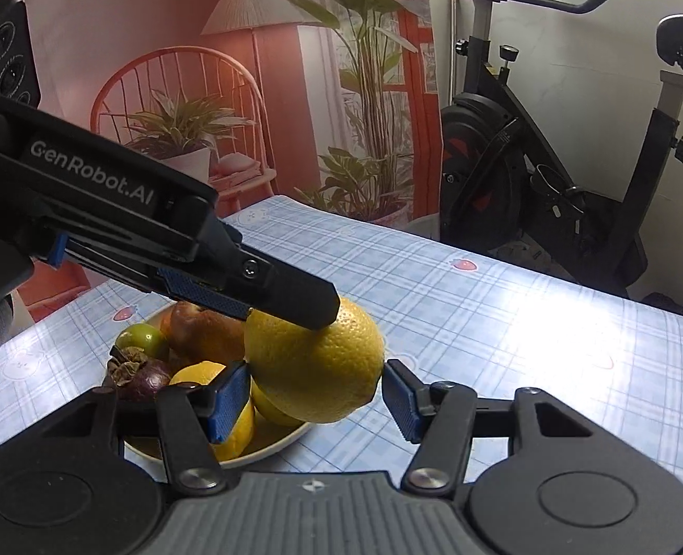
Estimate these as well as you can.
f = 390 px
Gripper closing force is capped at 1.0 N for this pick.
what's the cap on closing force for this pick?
1.0 N
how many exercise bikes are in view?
There is one exercise bike.
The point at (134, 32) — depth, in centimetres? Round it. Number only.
62
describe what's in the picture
A gripper holds a yellow citrus fruit next to a dish of fruit on a table with a blue plaid cover, with an exercise bike and a printed backdrop of a chair and plants behind.
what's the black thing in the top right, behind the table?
an exercise bike
